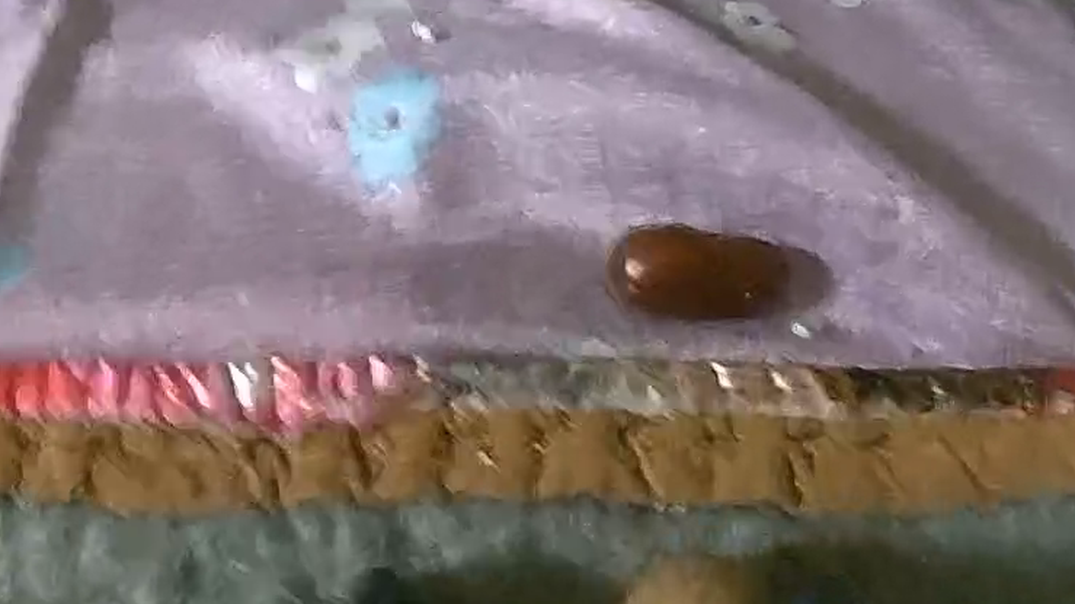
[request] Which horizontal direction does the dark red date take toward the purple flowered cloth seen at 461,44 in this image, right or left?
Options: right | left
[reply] left
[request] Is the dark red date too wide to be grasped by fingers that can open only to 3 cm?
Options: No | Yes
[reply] No
